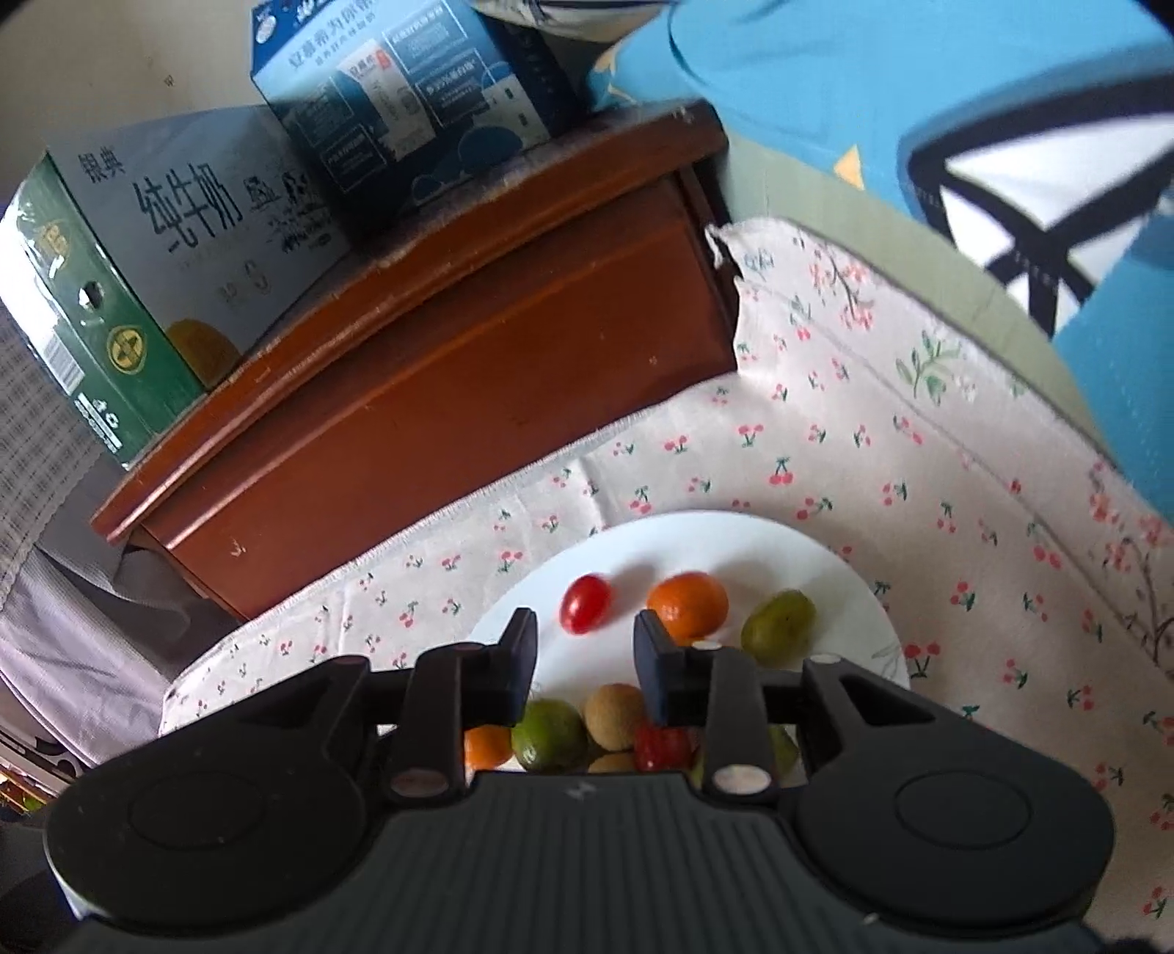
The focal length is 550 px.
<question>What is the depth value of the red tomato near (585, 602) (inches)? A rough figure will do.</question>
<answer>about 9 in</answer>
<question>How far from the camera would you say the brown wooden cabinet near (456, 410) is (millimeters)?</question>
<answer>about 315 mm</answer>
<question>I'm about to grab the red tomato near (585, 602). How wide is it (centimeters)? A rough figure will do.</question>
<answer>about 2 cm</answer>
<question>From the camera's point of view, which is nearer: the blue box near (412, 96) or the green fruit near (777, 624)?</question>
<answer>the green fruit</answer>
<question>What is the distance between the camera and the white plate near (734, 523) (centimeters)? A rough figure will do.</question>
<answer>about 24 cm</answer>
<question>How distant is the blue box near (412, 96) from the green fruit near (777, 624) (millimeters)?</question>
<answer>about 475 mm</answer>
